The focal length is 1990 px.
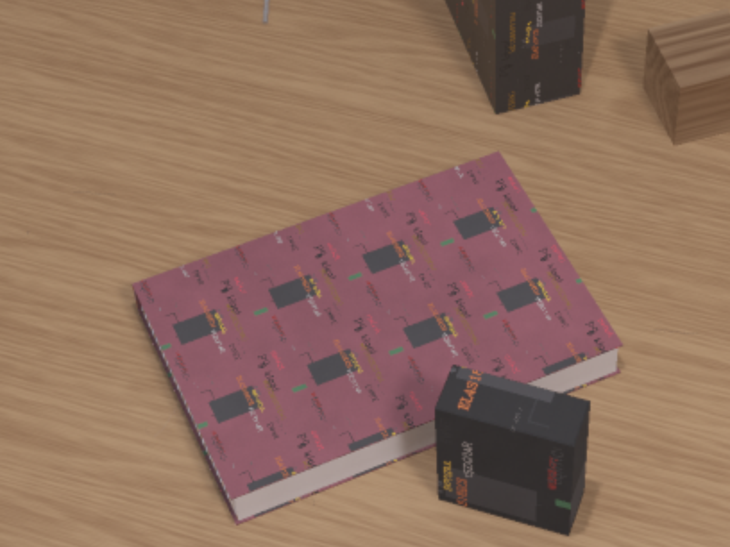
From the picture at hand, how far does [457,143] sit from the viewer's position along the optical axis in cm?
112.5

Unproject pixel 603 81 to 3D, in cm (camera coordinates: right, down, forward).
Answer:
(13.9, -11.2, 114.9)

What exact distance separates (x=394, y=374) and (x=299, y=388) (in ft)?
0.158

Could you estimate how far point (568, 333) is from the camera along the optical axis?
1.009 m

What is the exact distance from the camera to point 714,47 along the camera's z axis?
109.5cm

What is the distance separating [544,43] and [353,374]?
0.758 feet

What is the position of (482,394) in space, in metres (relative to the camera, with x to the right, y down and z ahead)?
(0.054, 0.056, 0.920)

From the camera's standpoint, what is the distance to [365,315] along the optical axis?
102.2 centimetres

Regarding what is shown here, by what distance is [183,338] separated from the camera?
3.343ft

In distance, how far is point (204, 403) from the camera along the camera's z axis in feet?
3.261

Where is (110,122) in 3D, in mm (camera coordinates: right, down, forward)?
(-147, -87, 1148)

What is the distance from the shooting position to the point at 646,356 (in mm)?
1028

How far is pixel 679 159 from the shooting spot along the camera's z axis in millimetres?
1109

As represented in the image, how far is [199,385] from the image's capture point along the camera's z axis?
1001mm

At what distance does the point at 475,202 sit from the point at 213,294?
0.149 m
